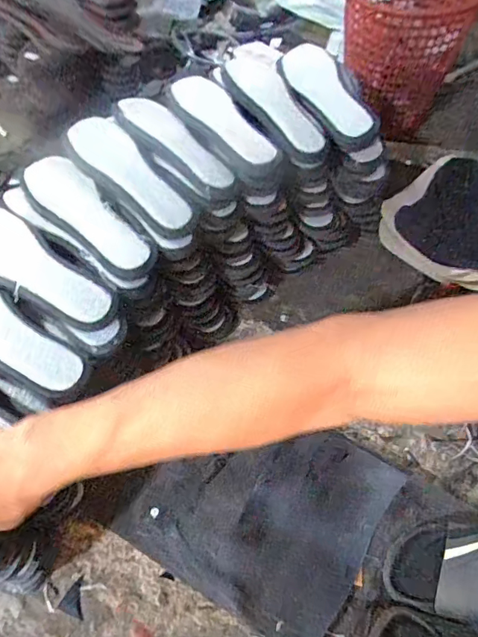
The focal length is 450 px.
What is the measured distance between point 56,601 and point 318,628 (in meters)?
0.332

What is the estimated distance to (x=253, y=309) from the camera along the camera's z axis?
74.2 cm

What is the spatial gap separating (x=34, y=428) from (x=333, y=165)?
563mm

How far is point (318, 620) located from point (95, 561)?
0.299 meters

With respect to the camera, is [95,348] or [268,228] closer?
[95,348]

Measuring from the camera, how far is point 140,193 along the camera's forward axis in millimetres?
587

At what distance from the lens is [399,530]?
0.554 m

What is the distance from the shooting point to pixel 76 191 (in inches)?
23.28

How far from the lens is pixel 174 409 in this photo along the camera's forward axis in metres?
0.290

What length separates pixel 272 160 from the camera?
620mm

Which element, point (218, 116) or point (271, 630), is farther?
point (218, 116)

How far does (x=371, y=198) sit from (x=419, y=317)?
53.9 centimetres

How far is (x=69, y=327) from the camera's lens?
502 mm

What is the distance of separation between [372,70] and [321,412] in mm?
783

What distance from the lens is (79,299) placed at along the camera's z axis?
503mm

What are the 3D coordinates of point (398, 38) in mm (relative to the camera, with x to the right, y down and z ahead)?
(257, -440, 824)

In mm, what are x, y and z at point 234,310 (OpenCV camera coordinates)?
(-8, -6, 720)

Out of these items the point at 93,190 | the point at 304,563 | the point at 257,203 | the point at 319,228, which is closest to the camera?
the point at 304,563

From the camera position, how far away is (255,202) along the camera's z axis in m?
0.651

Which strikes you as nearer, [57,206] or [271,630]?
[271,630]

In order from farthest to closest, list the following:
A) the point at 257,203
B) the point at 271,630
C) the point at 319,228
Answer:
1. the point at 319,228
2. the point at 257,203
3. the point at 271,630

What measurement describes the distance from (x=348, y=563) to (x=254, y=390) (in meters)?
0.391

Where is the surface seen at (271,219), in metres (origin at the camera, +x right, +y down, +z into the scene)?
(0.046, -0.136, 0.687)
